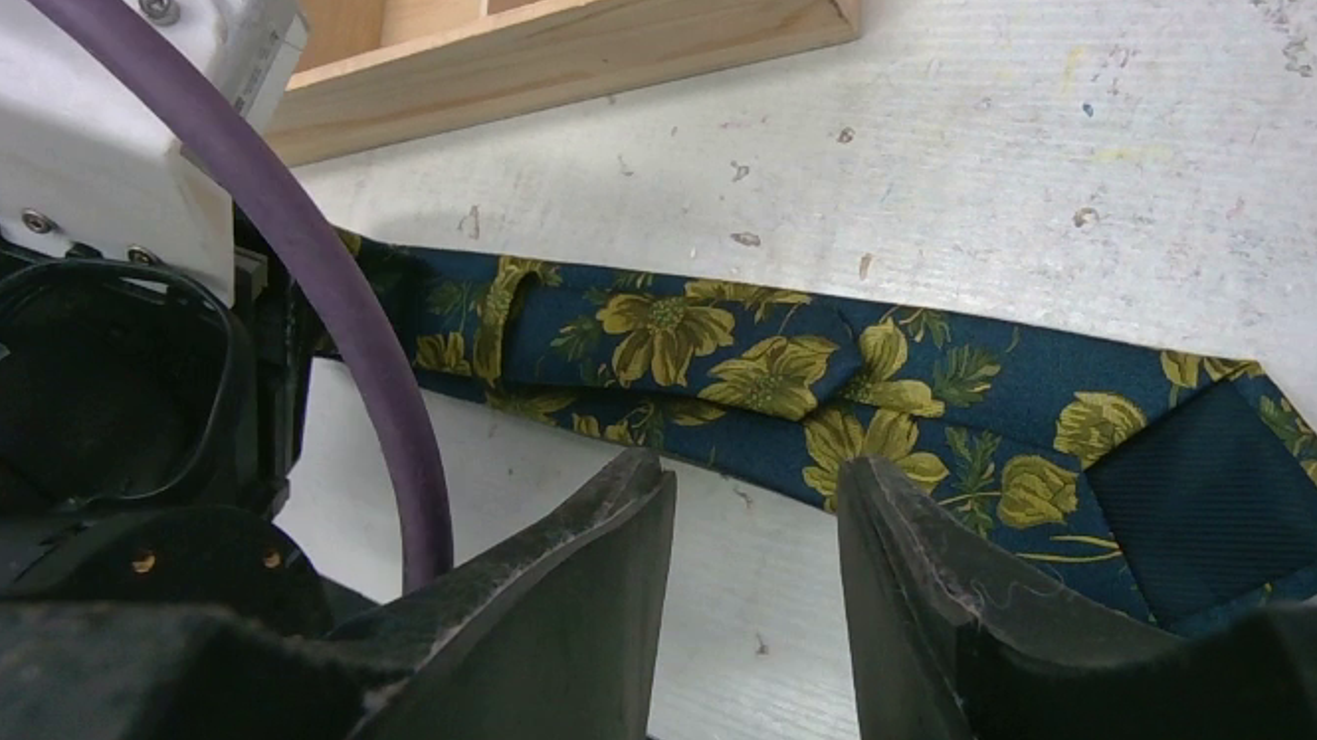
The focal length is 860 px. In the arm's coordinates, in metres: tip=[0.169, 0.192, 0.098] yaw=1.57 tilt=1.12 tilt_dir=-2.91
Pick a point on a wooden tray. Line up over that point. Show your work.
Wooden tray: pixel (509, 0)
Going straight down, the gripper lands at: (915, 489)
Error right in the picture ≈ -0.122 m
Error up in the picture ≈ 0.164 m
Picture right, in the arm's axes = (cos(yaw), sin(yaw)) = (cos(1.57), sin(1.57)) = (0.001, 1.000)
Picture up, in the arm's axes = (-sin(yaw), cos(yaw)) = (-1.000, 0.001)
Move = error right × picture right + error up × picture up = -0.122 × (0.001, 1.000) + 0.164 × (-1.000, 0.001) = (-0.164, -0.122) m
New position = tip + move = (0.169, 0.192) + (-0.164, -0.122) = (0.005, 0.070) m
Distance to move = √((-0.164)² + (-0.122)²) = 0.204 m
Lined up already (within 0.02 m)? 0.204 ≥ 0.02, so no
